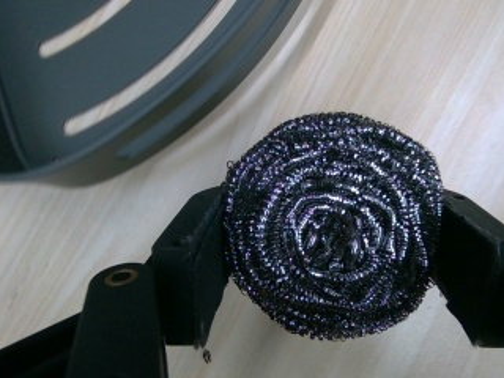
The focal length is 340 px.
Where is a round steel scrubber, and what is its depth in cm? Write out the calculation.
Pixel: (331, 211)
Edge pixels: (333, 114), (333, 339)
Size in pixels = 339 - 114 = 225 px
True size ~ 5.6 cm
Depth = focal length * true size / size in pixels = 340 * 5.6 / 225 = 8.5 cm
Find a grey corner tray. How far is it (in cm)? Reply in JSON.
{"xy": [27, 90], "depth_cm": 16.5}
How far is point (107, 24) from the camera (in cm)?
16.6
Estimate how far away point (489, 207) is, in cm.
16.3
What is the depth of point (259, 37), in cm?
15.4
